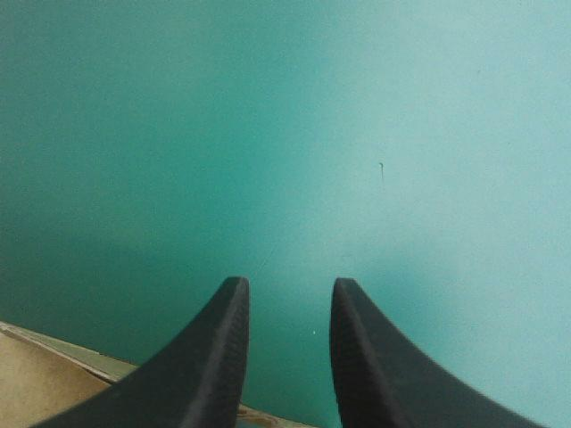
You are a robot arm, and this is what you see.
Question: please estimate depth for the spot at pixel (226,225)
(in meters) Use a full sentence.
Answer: From where the picture was taken, the spot at pixel (226,225) is about 0.316 meters away.

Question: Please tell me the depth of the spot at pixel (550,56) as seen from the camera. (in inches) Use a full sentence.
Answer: The estimated depth of the spot at pixel (550,56) from the camera is 11.2 inches.

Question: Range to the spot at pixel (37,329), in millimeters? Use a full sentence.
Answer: The spot at pixel (37,329) is at a depth of 335 millimeters.

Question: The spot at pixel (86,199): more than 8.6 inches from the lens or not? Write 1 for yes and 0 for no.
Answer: 1

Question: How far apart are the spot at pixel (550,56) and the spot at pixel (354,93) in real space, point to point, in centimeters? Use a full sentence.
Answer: The distance from the spot at pixel (550,56) to the spot at pixel (354,93) is 12.5 centimeters.

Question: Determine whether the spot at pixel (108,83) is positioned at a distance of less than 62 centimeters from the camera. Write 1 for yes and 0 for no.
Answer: 1

